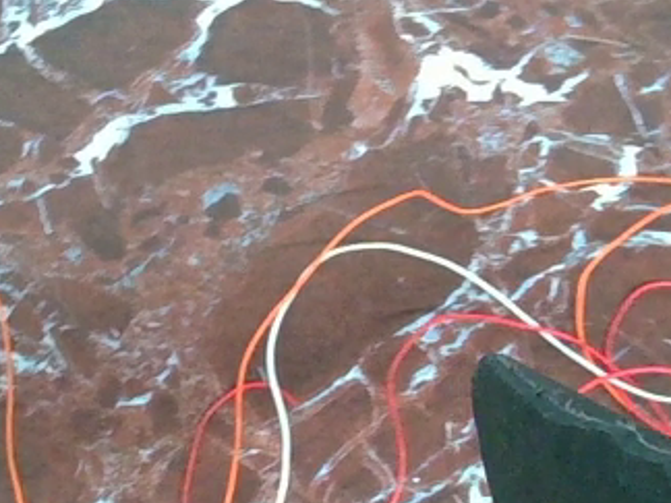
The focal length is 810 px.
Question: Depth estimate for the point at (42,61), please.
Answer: About 15.4 inches.

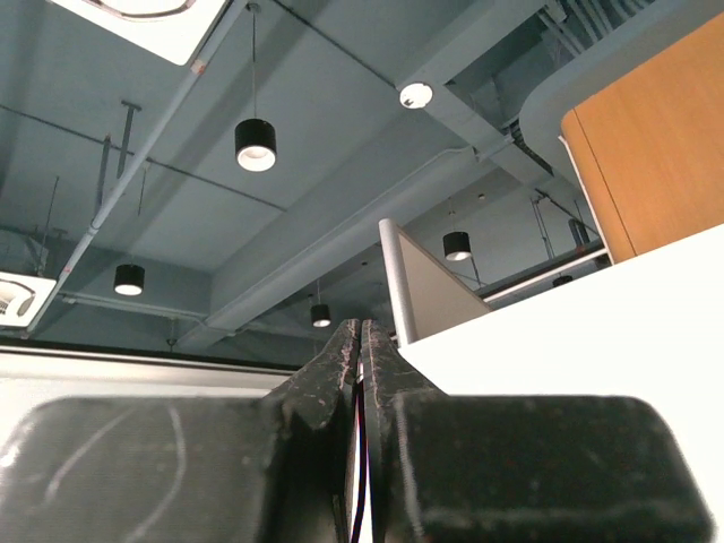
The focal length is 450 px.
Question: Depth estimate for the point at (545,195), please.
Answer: About 151.9 inches.

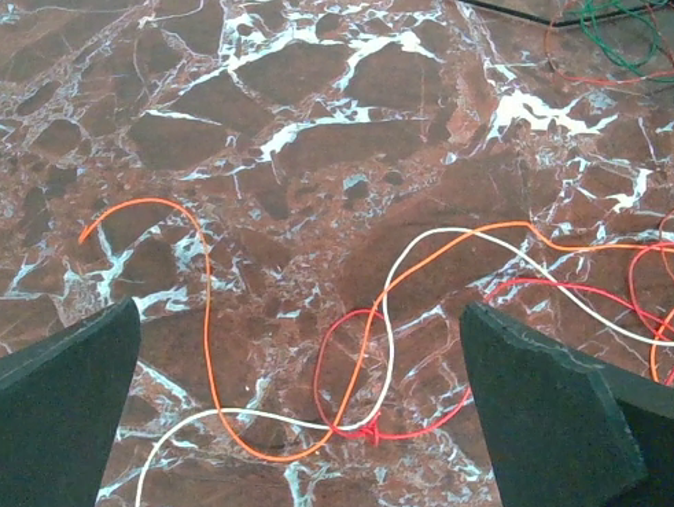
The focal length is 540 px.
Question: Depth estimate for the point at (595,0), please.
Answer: About 16.9 inches.

